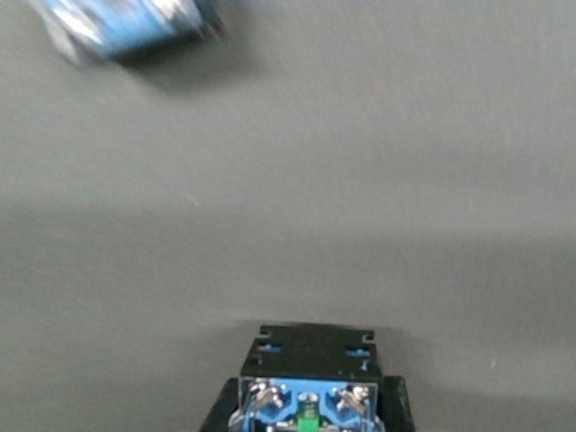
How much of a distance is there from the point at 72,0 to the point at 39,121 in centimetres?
4.7

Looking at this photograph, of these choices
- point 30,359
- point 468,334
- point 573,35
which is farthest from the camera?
point 30,359

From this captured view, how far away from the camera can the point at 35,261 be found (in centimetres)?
17.7

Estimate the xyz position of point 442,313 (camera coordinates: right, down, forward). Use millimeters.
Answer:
(47, 30, 162)

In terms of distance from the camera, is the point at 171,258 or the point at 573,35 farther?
the point at 171,258

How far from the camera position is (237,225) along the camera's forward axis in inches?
6.52

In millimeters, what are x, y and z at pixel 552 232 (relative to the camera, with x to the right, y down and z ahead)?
(78, 5, 152)

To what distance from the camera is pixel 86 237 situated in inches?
6.82

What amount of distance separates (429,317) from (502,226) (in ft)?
0.12

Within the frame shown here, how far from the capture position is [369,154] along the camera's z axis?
156 millimetres

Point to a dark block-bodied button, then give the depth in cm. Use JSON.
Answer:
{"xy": [307, 424], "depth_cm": 12.6}

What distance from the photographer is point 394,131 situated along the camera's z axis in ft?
0.50

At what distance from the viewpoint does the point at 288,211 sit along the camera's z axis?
162 mm

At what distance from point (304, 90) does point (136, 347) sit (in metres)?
0.10

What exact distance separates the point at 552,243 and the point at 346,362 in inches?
2.82

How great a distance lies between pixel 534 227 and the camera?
0.15m

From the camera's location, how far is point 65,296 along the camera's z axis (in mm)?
178
